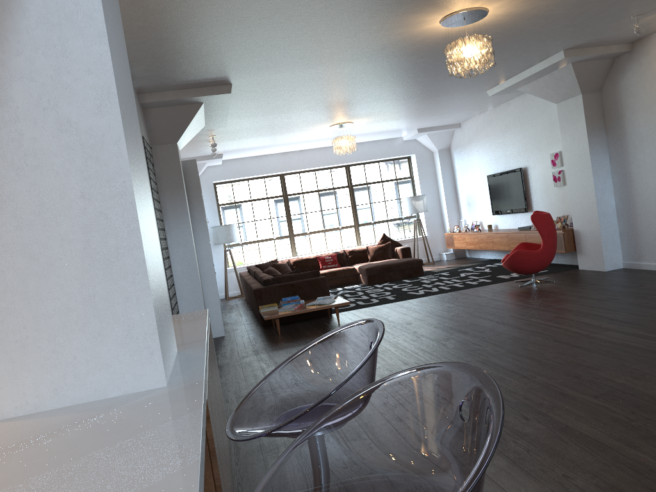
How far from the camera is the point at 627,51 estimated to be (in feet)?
24.3

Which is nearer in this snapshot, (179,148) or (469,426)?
(469,426)

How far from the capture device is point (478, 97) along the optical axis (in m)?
9.60

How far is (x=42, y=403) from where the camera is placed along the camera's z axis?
5.97 feet

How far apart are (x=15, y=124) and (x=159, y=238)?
4170 mm

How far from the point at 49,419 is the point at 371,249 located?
10.3 m

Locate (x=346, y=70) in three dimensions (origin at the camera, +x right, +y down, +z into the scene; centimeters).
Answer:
(22, -201, 651)

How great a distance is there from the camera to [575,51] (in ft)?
23.6

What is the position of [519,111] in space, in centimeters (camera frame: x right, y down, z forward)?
(341, -241, 1014)

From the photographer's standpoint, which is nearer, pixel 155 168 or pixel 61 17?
pixel 61 17

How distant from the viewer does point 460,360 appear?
15.5ft

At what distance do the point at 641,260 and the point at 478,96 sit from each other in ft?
12.0

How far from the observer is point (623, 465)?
2.62 m

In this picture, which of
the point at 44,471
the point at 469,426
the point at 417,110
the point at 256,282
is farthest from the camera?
the point at 417,110

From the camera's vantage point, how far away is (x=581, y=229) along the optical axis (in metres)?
8.51

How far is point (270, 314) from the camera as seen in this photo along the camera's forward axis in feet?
23.4

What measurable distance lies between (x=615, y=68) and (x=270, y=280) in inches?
219

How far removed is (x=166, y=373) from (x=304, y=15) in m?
3.52

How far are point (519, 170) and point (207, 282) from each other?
6046 mm

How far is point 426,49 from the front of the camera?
6.13 meters

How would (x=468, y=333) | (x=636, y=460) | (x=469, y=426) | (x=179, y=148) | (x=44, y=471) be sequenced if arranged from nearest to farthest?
(x=469, y=426) < (x=44, y=471) < (x=636, y=460) < (x=468, y=333) < (x=179, y=148)

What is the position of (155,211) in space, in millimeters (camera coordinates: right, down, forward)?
(-1798, -365, 5938)

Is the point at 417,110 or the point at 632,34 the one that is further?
the point at 417,110
